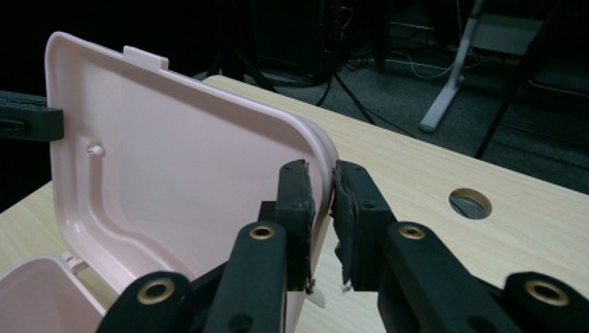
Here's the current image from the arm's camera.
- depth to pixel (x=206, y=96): 17.1 cm
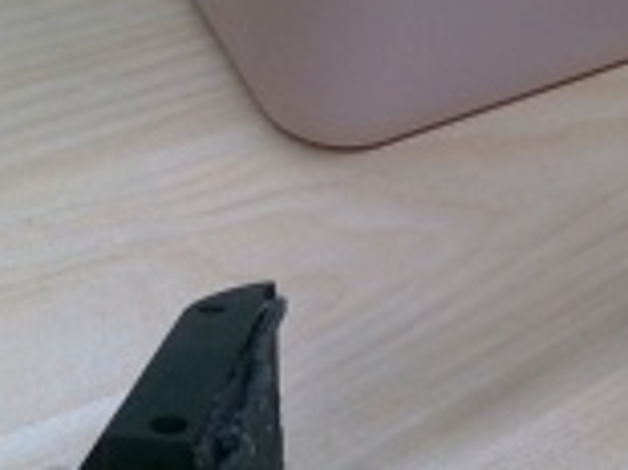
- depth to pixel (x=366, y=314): 17.0 cm
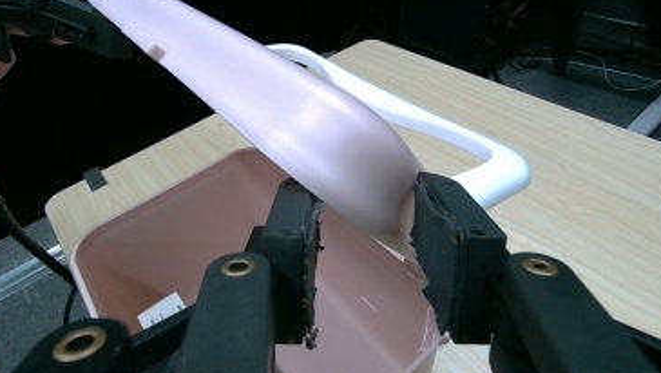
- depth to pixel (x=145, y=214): 29.8 cm
